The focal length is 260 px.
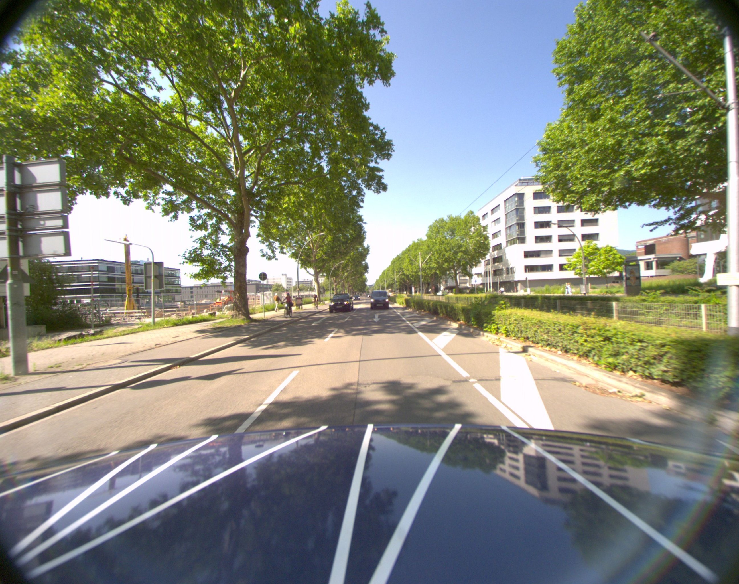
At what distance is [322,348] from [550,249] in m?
66.4

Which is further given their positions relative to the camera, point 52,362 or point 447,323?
point 447,323

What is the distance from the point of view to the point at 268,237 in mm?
24038

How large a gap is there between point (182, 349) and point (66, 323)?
16828 millimetres

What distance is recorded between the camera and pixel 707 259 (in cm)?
3153

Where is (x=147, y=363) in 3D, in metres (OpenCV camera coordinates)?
(-5.97, 1.82, 6.94)

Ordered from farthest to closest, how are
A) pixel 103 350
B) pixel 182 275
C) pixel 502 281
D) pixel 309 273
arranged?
pixel 502 281, pixel 309 273, pixel 182 275, pixel 103 350

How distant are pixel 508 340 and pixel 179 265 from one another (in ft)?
48.5

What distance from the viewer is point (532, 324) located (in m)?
6.57

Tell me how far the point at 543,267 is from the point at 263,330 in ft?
212

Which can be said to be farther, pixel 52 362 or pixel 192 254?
pixel 192 254

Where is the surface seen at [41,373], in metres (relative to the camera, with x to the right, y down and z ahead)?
(-7.86, 1.87, 6.19)

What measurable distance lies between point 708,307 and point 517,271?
5529 centimetres

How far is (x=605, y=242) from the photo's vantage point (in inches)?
2293

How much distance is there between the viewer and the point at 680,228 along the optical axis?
20.2m

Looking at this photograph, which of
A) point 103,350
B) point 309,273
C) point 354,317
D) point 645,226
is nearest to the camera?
point 103,350

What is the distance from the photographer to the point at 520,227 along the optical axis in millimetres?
58766

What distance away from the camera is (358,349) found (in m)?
7.63

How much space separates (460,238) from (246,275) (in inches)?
2490

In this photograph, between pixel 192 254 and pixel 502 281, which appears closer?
pixel 192 254

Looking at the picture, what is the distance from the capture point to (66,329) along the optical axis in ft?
56.7

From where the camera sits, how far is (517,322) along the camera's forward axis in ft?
23.5

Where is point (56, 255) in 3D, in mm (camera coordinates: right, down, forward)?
(-6677, -828, 5513)
